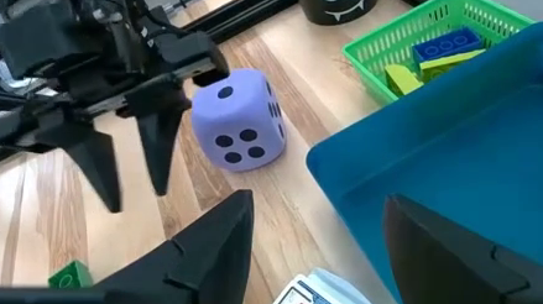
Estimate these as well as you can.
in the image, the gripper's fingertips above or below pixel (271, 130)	below
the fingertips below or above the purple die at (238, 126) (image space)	below
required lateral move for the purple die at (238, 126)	left
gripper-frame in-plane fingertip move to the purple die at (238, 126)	left 5.2 cm and down 6.9 cm
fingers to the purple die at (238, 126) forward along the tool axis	26.9 cm
